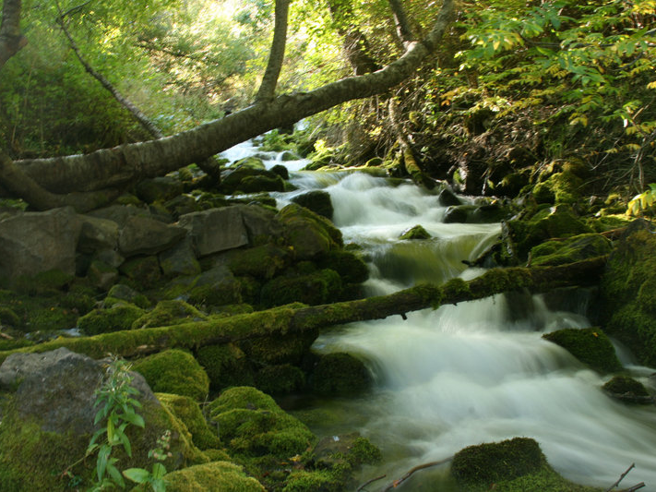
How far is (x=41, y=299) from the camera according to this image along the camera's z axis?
20.6 ft

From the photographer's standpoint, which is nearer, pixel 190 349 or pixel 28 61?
pixel 190 349

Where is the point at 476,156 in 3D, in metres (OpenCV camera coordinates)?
(4.08, -2.46, 13.61)

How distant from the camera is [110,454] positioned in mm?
2181

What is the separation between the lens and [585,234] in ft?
23.6

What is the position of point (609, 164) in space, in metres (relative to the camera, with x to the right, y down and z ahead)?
(6.17, -1.78, 10.88)

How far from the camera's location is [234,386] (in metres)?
4.70

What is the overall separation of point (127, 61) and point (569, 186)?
10.4 metres

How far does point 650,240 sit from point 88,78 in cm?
1016

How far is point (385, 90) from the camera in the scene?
959 centimetres

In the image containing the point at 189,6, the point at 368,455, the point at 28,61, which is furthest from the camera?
the point at 189,6

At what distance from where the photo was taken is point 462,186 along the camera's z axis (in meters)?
13.5

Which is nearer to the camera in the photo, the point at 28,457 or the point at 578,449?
the point at 28,457

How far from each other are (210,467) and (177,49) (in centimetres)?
1795

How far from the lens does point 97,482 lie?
2.12m

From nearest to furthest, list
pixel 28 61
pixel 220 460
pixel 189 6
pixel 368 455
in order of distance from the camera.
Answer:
pixel 220 460 < pixel 368 455 < pixel 28 61 < pixel 189 6

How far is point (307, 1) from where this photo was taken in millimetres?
11163

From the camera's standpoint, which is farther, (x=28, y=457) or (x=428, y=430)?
(x=428, y=430)

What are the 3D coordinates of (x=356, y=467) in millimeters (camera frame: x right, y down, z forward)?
(195, 1515, 3389)

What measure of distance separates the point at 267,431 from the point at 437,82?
10750 millimetres

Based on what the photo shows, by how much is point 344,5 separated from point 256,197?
4666 mm

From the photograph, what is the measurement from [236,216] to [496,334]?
4241 millimetres

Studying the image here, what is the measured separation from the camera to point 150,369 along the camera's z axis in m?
4.02
